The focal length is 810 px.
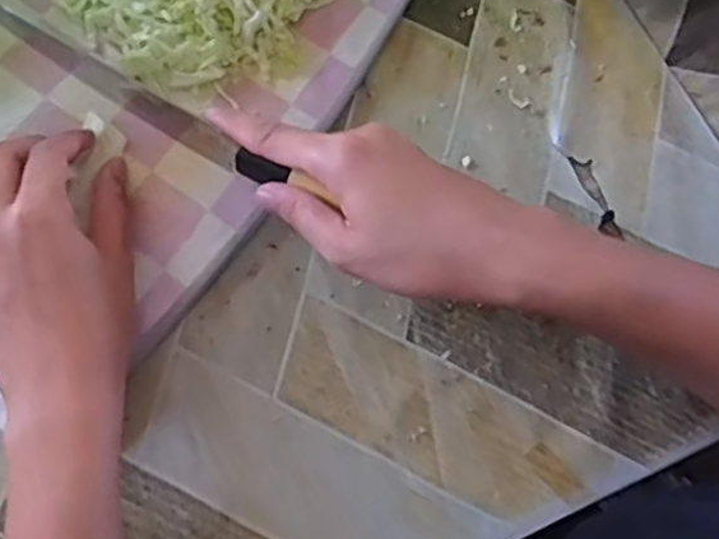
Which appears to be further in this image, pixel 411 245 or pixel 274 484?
pixel 274 484

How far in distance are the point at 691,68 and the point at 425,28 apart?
14.8 centimetres

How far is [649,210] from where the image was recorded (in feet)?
1.399

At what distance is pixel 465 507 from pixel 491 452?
0.027 metres

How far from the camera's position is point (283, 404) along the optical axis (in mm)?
397

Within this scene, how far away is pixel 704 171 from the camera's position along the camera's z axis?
1.417 ft

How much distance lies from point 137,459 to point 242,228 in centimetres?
11.7

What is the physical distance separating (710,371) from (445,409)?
11.9 cm

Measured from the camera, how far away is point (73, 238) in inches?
13.38

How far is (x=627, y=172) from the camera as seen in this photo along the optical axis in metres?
0.430

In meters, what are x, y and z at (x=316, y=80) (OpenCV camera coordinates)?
(-0.023, -0.101, 0.420)

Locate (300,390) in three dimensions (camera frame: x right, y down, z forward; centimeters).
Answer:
(-2.9, 5.6, 39.8)

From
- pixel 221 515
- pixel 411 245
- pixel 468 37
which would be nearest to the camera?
pixel 411 245

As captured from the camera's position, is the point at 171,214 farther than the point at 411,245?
Yes

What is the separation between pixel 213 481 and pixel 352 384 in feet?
0.255

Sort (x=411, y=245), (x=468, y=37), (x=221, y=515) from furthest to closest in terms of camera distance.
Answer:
(x=468, y=37)
(x=221, y=515)
(x=411, y=245)

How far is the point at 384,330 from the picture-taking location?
40.7cm

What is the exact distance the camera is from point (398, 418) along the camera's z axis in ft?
1.307

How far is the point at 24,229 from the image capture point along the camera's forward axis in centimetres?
33.0

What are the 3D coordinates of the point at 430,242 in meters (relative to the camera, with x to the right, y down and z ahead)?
(0.028, -0.012, 0.326)

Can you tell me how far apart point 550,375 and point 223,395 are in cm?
15.7

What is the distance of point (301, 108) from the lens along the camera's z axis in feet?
1.366

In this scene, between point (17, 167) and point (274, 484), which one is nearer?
point (17, 167)
